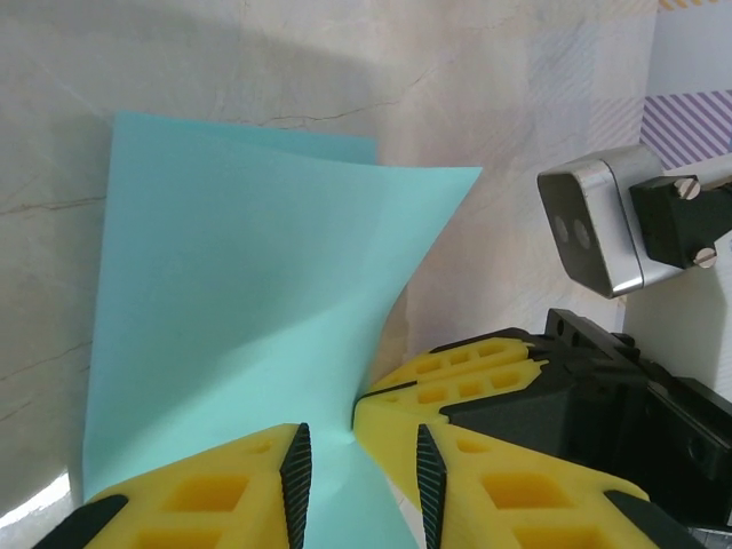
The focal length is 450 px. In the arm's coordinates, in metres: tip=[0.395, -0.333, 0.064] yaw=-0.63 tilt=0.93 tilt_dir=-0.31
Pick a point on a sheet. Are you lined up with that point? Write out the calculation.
Sheet: at (229, 297)
Spot straight below the gripper: (241, 392)
Error right in the picture ≈ -0.002 m
Error up in the picture ≈ 0.025 m
Picture right, in the arm's axes = (cos(yaw), sin(yaw)) = (cos(-0.63), sin(-0.63)) = (0.808, -0.589)
Picture up, in the arm's axes = (-sin(yaw), cos(yaw)) = (0.589, 0.808)
Move = error right · picture right + error up · picture up = -0.002 · (0.808, -0.589) + 0.025 · (0.589, 0.808) = (0.013, 0.021) m
Target = tip + move = (0.395, -0.333) + (0.013, 0.021) = (0.408, -0.312) m
Length of the move = √(0.013² + 0.021²) = 0.025 m
Lined up (within 0.02 m)? 0.025 ≥ 0.02, so no
